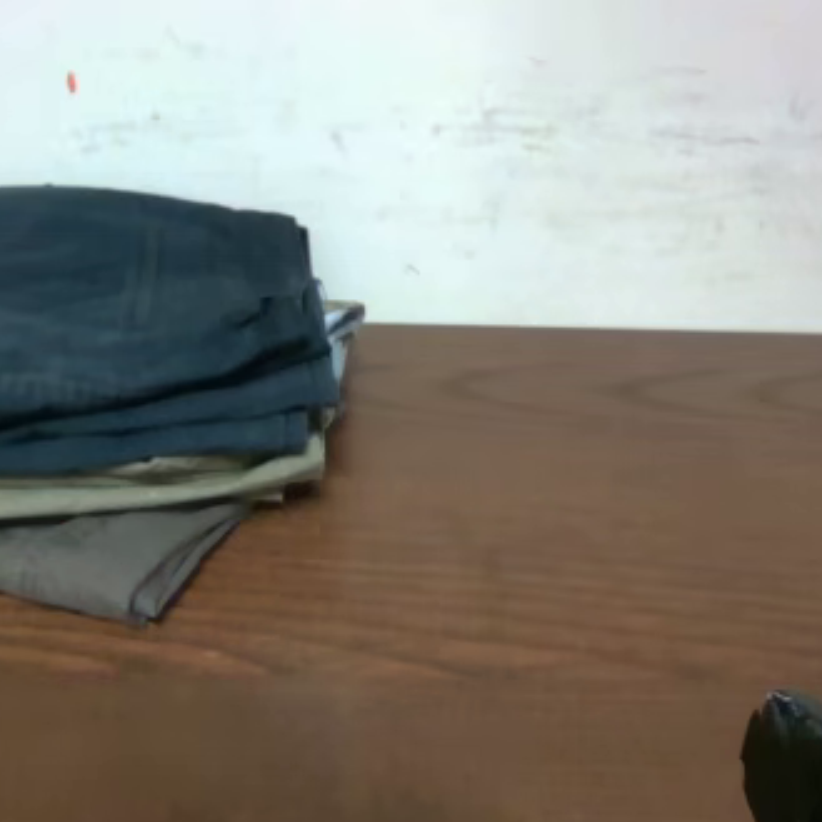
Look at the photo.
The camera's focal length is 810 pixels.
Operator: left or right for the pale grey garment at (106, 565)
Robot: left
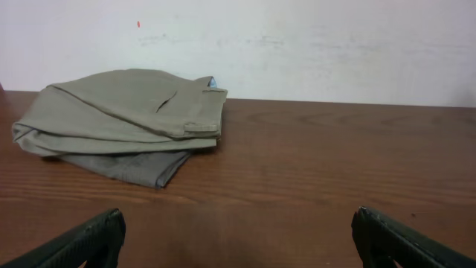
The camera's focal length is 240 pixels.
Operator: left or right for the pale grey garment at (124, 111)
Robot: left
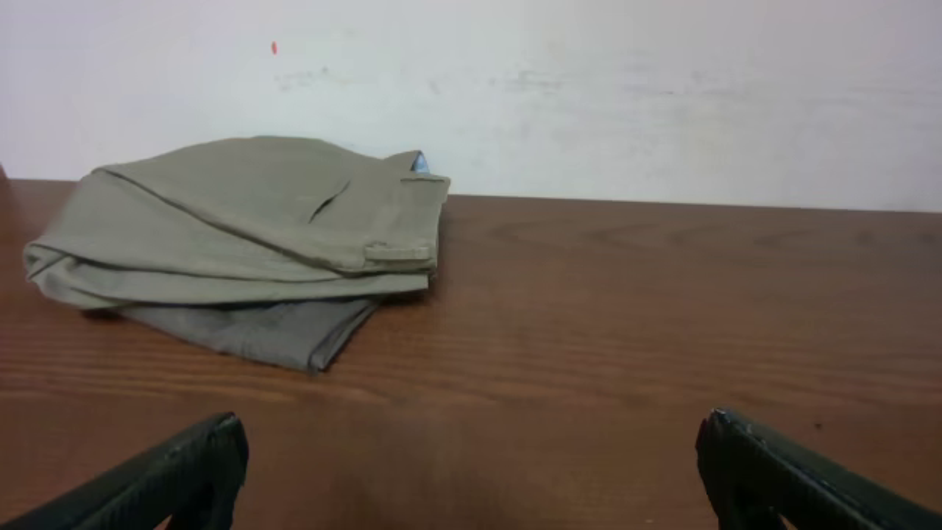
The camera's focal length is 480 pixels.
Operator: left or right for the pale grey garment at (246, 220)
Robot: left
